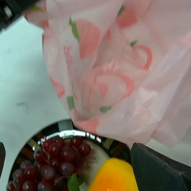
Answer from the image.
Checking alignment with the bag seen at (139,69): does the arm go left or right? right
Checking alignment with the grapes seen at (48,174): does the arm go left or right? left
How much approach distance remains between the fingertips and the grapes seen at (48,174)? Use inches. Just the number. 1.8
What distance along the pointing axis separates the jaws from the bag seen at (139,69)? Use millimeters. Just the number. 212
